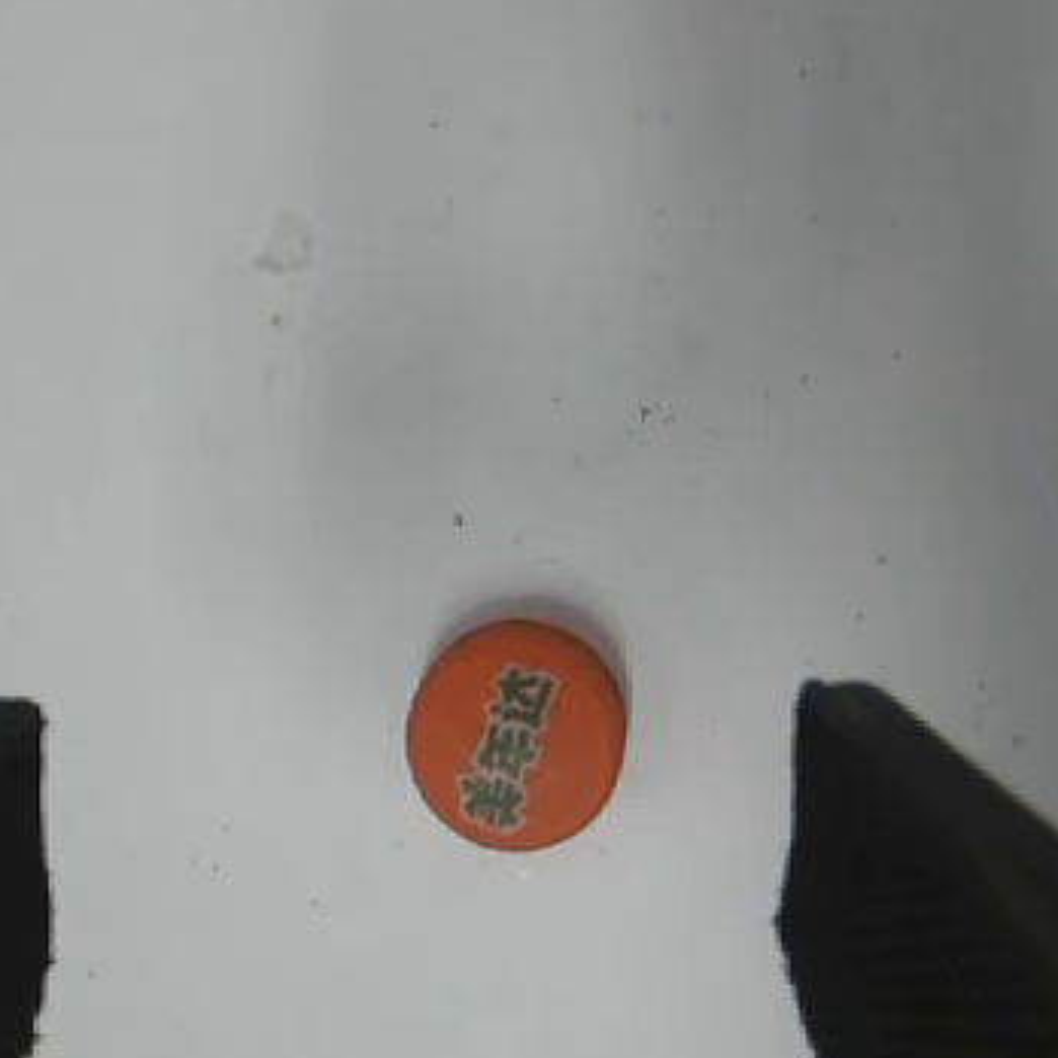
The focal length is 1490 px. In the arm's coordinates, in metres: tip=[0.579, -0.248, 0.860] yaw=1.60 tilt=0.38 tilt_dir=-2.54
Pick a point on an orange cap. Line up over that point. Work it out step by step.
Orange cap: pixel (521, 709)
Going straight down, the gripper lands at: (535, 614)
Gap right in the picture ~ -0.001 m
Gap up in the picture ~ -0.012 m
Picture right, in the arm's axes = (cos(yaw), sin(yaw)) = (cos(1.60), sin(1.60)) = (-0.029, 1.000)
Picture up, in the arm's axes = (-sin(yaw), cos(yaw)) = (-1.000, -0.029)
Move = gap right * picture right + gap up * picture up = -0.001 * (-0.029, 1.000) + (-0.012) * (-1.000, -0.029) = (0.012, -0.001) m
Goal = tip + move = (0.579, -0.248) + (0.012, -0.001) = (0.591, -0.249) m
Distance to move = sqrt(0.012**2 + (-0.001)**2) = 0.012 m
Lined up before moving (within 0.02 m)? 0.012 < 0.02, so yes
